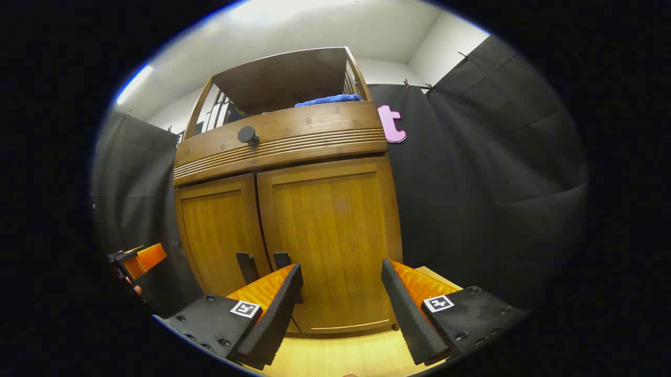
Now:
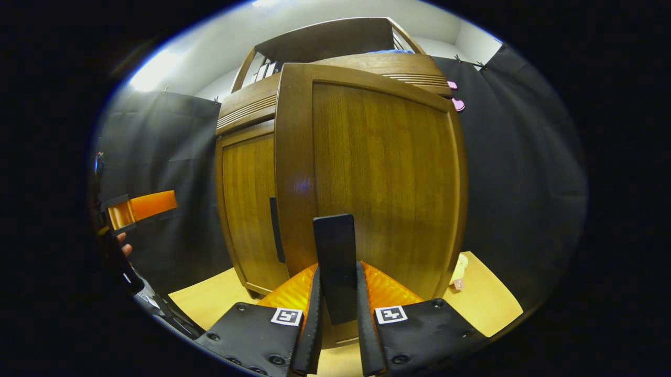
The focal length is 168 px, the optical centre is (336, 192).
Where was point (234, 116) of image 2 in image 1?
[190, 168]
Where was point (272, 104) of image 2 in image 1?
[226, 162]
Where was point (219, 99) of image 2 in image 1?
[172, 132]
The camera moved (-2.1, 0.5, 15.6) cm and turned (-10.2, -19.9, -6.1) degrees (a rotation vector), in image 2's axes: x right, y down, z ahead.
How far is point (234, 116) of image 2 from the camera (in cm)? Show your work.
Match in image 1: (190, 168)
Lens distortion: too large to triangulate
Depth: about 35.4 cm
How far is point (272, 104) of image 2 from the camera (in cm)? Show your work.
Match in image 1: (226, 162)
Lens distortion: too large to triangulate
Depth: about 30.9 cm
